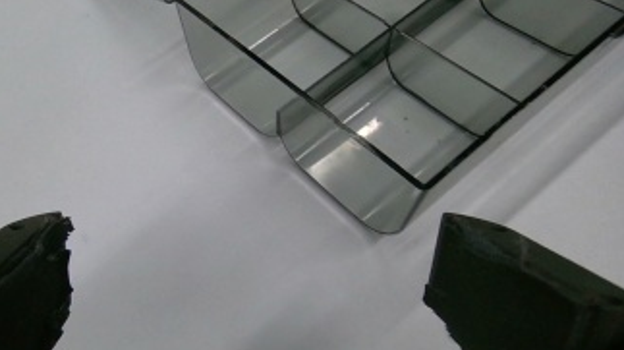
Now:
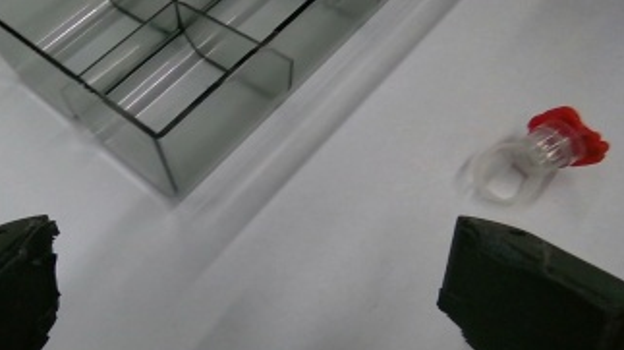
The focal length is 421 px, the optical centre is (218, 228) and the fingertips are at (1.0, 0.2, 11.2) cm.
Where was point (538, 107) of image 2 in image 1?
out of view
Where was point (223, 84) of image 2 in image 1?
[487, 140]
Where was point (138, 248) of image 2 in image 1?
[337, 280]
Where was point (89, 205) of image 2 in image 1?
[284, 229]
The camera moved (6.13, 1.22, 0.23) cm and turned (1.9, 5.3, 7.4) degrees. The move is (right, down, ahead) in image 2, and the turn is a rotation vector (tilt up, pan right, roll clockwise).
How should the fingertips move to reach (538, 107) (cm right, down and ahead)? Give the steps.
In image 1: out of view, so can't triangulate
Depth by eye ≈ 16.1 cm
Right of the camera ≈ 12.4 cm
Down from the camera ≈ -4.7 cm
From the fingertips = (right, down, depth) - fingertips = (12.4, -4.7, 16.1) - (1.0, 0.2, 11.2) = (11.4, -4.9, 4.9) cm
Would closing now pinch that exact spot? no
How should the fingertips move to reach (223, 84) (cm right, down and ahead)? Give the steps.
In image 1: (487, 140)
Lens distortion: small
With the camera's turn undone = (487, 140) rotated by (-1.9, -5.3, -7.4) degrees = (422, 129)
Parallax in x = 422 - 223 = 199 px
Pixels from centre = 422 - 218 = 204 px
Depth = (focal length · move right - pixels from centre · move ahead) / parallax = (421 · 6.13 - 204 · 0.23) / 199 = (2580.73 - 46.92) / 199 = 2533.81 / 199 = 12.7 cm
Right of the camera = (x - centre x) · depth / focal length = (223 - 218) · 12.7 / 421 = 0.2 cm
Down from the camera = (y - centre y) · depth / focal length = (84 - 228) · 12.7 / 421 = -4.3 cm
From the fingertips = (right, down, depth) - fingertips = (0.2, -4.3, 12.7) - (1.0, 0.2, 11.2) = (-0.8, -4.5, 1.5) cm
Would closing now pinch that exact spot? no
